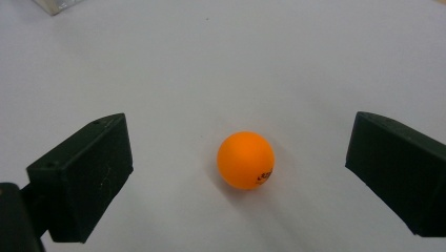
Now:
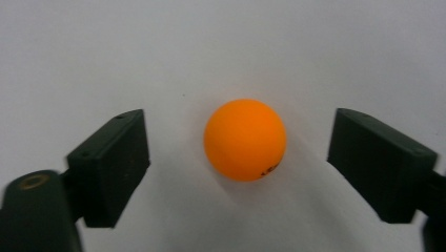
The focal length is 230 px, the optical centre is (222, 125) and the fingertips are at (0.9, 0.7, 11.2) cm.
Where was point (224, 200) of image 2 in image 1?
[230, 211]
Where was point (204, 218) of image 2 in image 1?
[213, 228]
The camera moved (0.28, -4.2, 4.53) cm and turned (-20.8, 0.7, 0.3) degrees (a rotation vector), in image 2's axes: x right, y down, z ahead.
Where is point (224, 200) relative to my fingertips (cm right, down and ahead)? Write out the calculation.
Same point in image 1: (230, 211)
Lens distortion: small
With the camera's turn undone = (230, 211) rotated by (20.8, -0.7, -0.3) degrees = (227, 124)
Parallax in y = 124 - 200 = -76 px
Pixels from centre = 124 - 125 = -1 px
Depth = (focal length × move down - pixels from centre × move ahead) / parallax = (230 × (-4.2) - (-1) × 4.53) / (-76) = (-966 - (-4.53)) / (-76) = -961.47 / (-76) = 12.7 cm
Right of the camera = (x - centre x) × depth / focal length = (224 - 222) × 12.7 / 230 = 0.1 cm
Down from the camera = (y - centre y) × depth / focal length = (200 - 125) × 12.7 / 230 = 4.1 cm
From the fingertips = (right, down, depth) - fingertips = (0.1, 4.1, 12.7) - (0.9, 0.7, 11.2) = (-0.8, 3.4, 1.5) cm
If I closed now, would that point be between the fingertips? no
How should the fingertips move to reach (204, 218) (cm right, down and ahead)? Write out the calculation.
Same point in image 1: (213, 228)
Lens distortion: small
With the camera's turn undone = (213, 228) rotated by (20.8, -0.7, -0.3) degrees = (211, 138)
Parallax in y = 138 - 218 = -80 px
Pixels from centre = 138 - 125 = 13 px
Depth = (focal length × move down - pixels from centre × move ahead) / parallax = (230 × (-4.2) - 13 × 4.53) / (-80) = (-966 - 58.89) / (-80) = -1024.89 / (-80) = 12.8 cm
Right of the camera = (x - centre x) × depth / focal length = (204 - 222) × 12.8 / 230 = -1.0 cm
Down from the camera = (y - centre y) × depth / focal length = (218 - 125) × 12.8 / 230 = 5.2 cm
From the fingertips = (right, down, depth) - fingertips = (-1.0, 5.2, 12.8) - (0.9, 0.7, 11.2) = (-1.9, 4.5, 1.6) cm
If I closed now, would that point be between the fingertips? no
